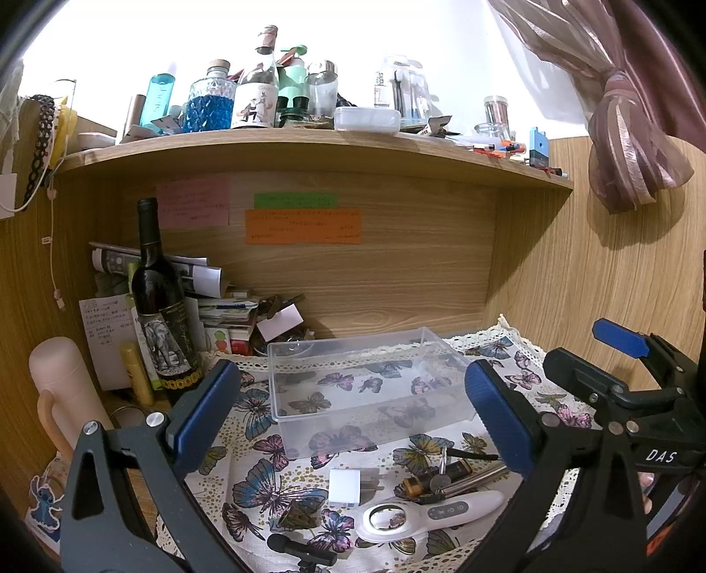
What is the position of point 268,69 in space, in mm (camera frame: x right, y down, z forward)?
(-100, -258, 237)

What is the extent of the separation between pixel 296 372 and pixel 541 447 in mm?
398

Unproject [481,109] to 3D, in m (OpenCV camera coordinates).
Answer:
(0.303, -0.413, 0.486)

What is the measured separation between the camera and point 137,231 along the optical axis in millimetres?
381

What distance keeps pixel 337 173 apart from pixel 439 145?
22.9cm

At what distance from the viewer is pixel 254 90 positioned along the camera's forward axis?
226 mm

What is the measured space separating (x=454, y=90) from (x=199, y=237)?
62.0 cm

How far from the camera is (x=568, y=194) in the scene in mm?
341

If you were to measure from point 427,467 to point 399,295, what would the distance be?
0.35 metres

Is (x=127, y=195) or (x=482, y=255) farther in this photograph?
(x=482, y=255)

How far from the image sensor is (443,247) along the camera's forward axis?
1.768 ft

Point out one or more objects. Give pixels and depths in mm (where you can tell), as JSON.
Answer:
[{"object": "butterfly cloth", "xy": [260, 480], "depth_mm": 218}, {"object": "clear plastic box", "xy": [366, 388]}, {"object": "pink flask", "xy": [66, 392]}, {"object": "white handheld magnifier", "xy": [423, 516]}, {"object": "white plug adapter", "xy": [347, 485], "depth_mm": 200}, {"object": "small dark cylinder", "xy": [435, 478], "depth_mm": 219}]

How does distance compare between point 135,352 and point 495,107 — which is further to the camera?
point 495,107

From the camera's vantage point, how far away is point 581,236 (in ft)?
1.07

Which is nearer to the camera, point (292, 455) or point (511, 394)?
point (511, 394)

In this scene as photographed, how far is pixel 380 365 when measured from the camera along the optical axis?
45.6cm

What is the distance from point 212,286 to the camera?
0.34m

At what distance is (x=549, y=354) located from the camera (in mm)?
115
